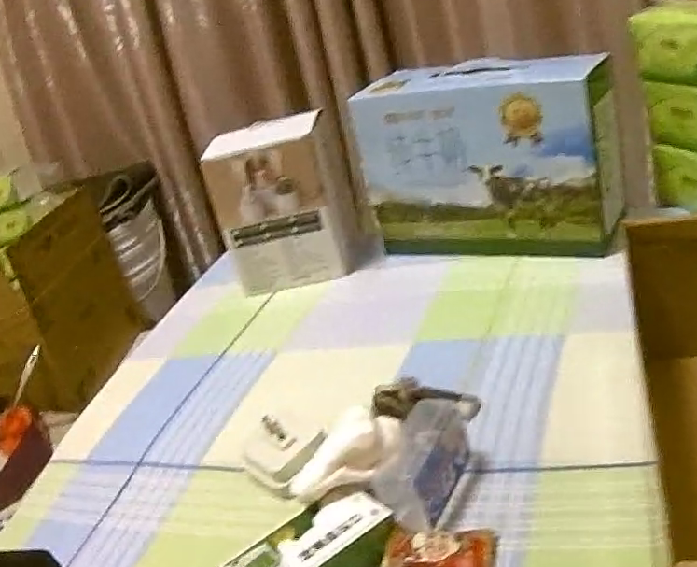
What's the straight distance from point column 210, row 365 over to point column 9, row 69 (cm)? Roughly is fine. approximately 165 centimeters
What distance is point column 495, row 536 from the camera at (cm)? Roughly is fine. approximately 42 centimeters
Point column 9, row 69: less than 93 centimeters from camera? no
